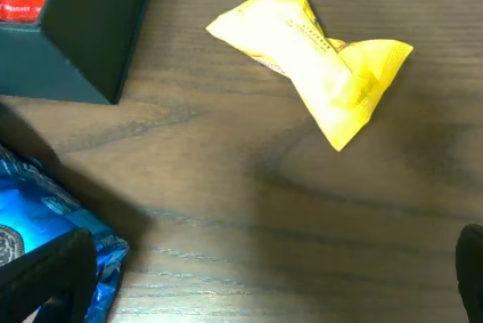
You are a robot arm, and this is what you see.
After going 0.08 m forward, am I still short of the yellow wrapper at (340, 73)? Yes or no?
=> yes
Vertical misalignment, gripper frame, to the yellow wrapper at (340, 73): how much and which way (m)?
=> up: 0.015
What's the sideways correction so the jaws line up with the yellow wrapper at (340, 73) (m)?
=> right: 0.035
